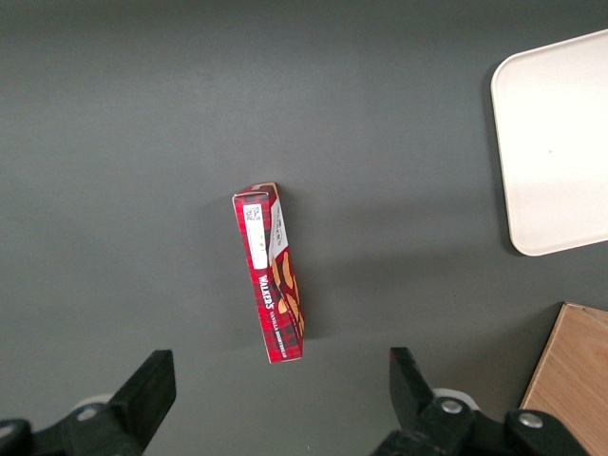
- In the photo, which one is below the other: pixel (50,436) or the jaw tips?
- pixel (50,436)
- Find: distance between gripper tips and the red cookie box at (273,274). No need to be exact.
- 28 cm
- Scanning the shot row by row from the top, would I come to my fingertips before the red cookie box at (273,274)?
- no
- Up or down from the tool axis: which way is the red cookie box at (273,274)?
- down
